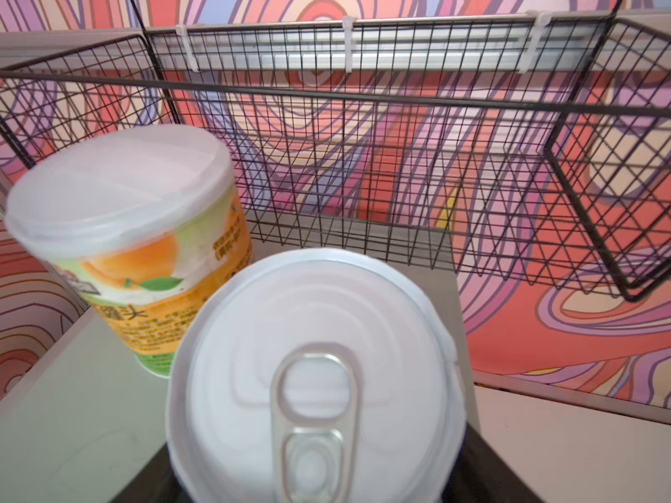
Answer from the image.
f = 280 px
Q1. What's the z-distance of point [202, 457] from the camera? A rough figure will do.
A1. Approx. 6 cm.

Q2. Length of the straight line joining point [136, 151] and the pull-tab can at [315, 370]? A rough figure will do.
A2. Approx. 11 cm.

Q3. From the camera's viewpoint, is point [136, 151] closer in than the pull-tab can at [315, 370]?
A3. No.

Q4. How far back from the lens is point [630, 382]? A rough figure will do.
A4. Approx. 47 cm.

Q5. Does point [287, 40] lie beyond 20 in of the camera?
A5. No.

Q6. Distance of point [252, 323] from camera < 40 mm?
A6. No.

